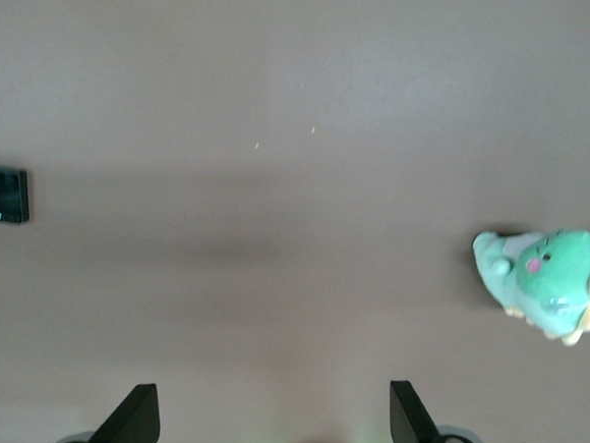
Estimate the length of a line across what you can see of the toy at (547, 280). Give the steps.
Real span ≈ 12.8 cm
Edges: (546, 235), (550, 338)
Span in the image = sqrt((550 - 546)^2 + (338 - 235)^2) = 103 px
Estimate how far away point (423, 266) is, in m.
0.607
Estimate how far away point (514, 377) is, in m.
0.658
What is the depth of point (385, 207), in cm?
58.4
